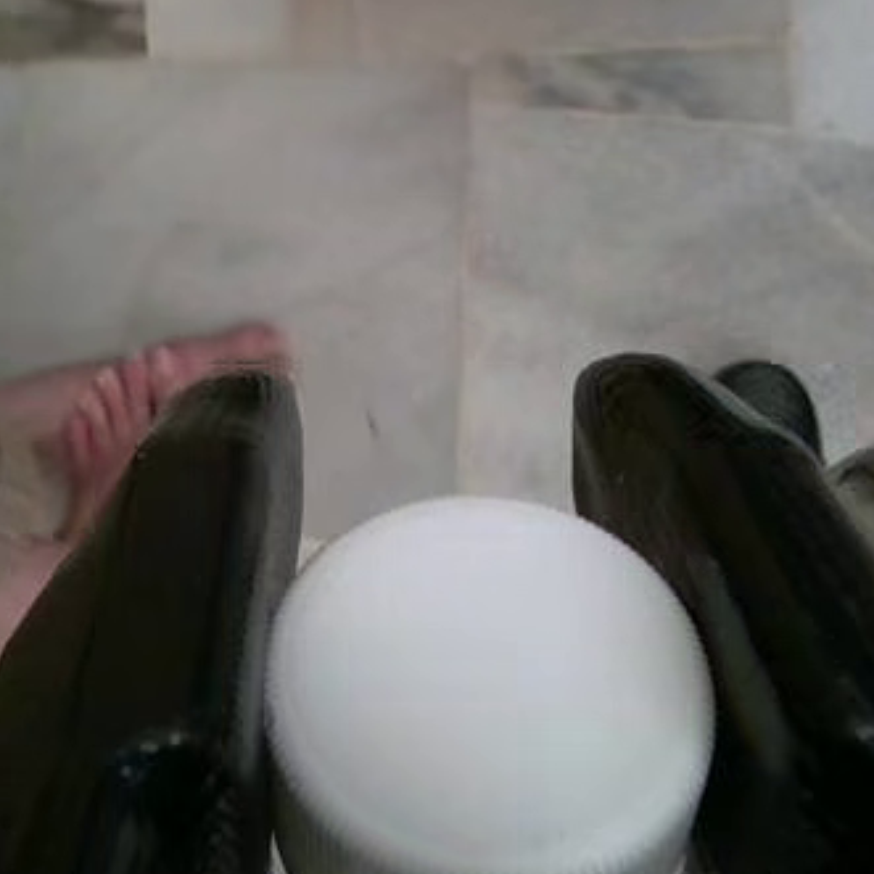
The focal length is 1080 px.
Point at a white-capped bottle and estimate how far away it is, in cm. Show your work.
Location: (487, 706)
Endpoints: (270, 726), (714, 726)
Apparent span = 714 - 270 = 444 px
Real span ≈ 2.6 cm
Depth = focal length * real span / apparent span = 1080 * 2.6 / 444 = 6.3 cm
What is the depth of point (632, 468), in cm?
8.3
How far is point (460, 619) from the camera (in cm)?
6.7
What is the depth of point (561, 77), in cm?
67.5
